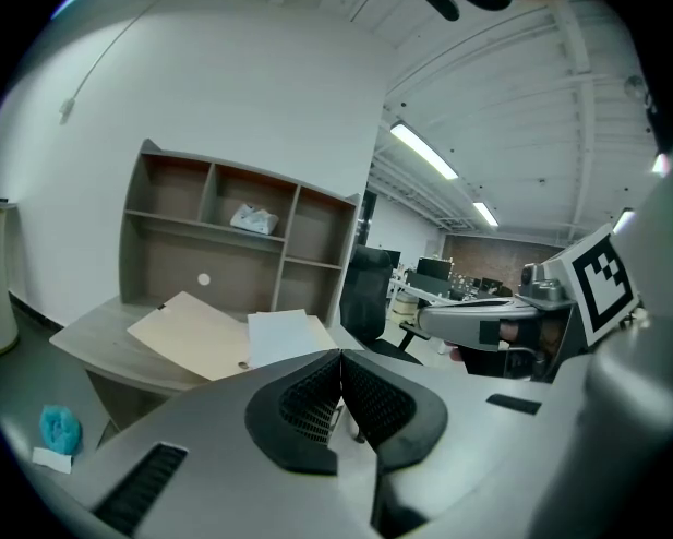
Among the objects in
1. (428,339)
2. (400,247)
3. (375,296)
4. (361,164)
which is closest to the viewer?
(361,164)

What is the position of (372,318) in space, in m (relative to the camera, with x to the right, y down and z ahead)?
(0.269, 0.366, 1.195)

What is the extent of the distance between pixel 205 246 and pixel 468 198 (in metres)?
4.031

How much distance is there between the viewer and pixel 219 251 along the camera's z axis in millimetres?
594

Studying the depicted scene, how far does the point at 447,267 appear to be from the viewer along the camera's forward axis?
2177 millimetres

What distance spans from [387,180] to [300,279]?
344.9 cm

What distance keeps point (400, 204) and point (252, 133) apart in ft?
13.742

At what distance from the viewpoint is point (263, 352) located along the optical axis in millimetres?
441

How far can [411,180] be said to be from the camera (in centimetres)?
280.2

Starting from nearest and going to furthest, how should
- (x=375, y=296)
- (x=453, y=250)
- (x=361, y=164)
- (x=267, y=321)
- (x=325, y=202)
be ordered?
(x=267, y=321) → (x=325, y=202) → (x=361, y=164) → (x=375, y=296) → (x=453, y=250)

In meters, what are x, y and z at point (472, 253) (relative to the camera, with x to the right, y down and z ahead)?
(4.091, -0.475, 4.100)

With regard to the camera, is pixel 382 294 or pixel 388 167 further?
pixel 388 167

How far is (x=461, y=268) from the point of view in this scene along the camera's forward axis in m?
4.342

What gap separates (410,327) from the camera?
3.661 feet

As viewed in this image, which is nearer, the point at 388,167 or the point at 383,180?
the point at 388,167

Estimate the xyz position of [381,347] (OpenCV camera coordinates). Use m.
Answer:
(0.330, 0.580, 1.133)

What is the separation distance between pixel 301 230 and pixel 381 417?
2.373ft

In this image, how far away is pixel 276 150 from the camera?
0.602m

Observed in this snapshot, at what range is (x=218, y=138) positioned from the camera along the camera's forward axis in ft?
1.611

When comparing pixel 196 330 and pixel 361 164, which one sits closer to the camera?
pixel 196 330

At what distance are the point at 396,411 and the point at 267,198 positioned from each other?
0.753m

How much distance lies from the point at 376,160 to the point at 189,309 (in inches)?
119.23

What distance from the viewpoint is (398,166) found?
2.526 m
